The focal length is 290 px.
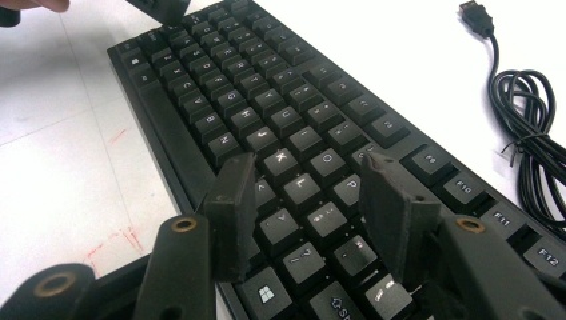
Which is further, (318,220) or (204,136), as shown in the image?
(204,136)

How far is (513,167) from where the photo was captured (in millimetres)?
162

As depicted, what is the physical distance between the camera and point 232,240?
7.3 centimetres

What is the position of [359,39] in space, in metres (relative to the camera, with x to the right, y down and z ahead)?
(0.063, -0.098, 0.236)

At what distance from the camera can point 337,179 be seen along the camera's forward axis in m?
0.142

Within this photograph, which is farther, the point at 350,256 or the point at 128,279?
the point at 350,256

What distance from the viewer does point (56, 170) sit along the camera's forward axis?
0.592ft

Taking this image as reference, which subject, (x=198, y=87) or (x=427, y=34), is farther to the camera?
(x=427, y=34)

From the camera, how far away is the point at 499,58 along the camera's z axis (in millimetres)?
215

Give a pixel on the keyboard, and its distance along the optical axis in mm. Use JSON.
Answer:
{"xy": [266, 99], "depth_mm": 174}

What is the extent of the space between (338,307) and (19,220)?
0.583 feet

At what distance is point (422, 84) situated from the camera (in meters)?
0.203

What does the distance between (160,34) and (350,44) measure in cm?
15.2

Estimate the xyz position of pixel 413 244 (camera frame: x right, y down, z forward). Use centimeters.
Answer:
(3.2, 2.1, 7.0)

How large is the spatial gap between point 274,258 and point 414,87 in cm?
15.4

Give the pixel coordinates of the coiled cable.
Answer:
(526, 134)

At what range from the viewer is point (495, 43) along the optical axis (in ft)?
0.710

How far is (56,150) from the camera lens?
0.624 ft

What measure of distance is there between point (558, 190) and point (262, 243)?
0.491 ft
